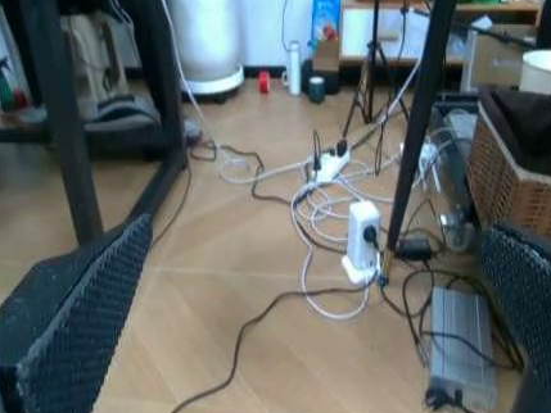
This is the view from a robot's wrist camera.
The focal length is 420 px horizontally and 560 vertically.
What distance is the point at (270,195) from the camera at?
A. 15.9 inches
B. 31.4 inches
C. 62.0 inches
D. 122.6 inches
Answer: C
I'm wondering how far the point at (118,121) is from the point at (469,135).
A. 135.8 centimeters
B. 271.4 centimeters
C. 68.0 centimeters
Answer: A
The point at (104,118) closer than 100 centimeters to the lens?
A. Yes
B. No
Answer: B
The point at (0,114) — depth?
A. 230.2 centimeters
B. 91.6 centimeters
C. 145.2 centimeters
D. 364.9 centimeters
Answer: A
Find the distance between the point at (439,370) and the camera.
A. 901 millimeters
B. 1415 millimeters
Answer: A
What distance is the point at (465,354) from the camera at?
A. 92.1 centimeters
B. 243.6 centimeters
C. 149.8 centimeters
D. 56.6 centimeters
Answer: A
